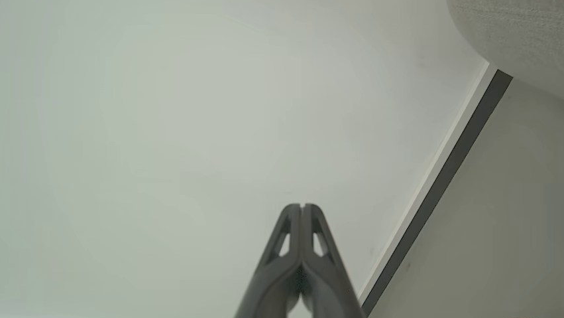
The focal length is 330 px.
- Need depth of pixel (468, 23) from the camera. [inches]
- I'd estimate 13.0 in.
- dist pixel (454, 285) to pixel (121, 89)? [inches]
- Approximately 30.4 in.
- depth of pixel (270, 157)
[inches]
- Approximately 27.6 in.
- If I drew a straight line from pixel (140, 56) to pixel (270, 157), how long would it be? [inches]
- They're about 11.7 in apart.
- Give the depth of pixel (193, 152) relative to the camera. [inches]
- Roughly 27.2 in.
